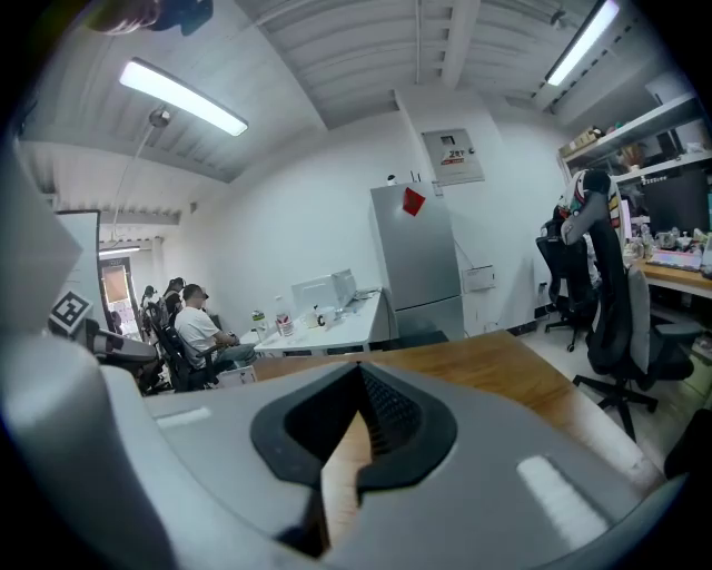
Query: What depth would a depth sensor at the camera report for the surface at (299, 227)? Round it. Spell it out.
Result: One hundred seventy-eight centimetres.
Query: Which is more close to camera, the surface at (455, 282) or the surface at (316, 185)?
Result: The surface at (455, 282).
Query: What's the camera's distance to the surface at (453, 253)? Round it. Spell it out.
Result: One hundred seven centimetres.
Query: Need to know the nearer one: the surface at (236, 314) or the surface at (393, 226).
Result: The surface at (393, 226).
